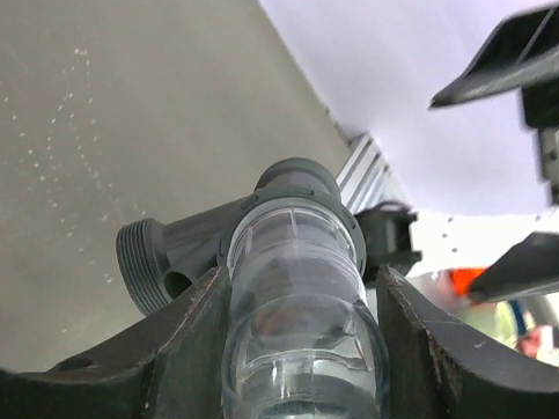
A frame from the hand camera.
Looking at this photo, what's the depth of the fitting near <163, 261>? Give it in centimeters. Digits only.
24.6
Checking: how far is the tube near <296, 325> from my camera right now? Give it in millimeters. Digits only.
126
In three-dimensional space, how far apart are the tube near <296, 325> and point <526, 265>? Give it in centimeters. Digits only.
14.7
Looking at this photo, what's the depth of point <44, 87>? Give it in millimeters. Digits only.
410
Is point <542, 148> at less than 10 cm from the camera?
No
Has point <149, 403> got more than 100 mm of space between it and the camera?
No
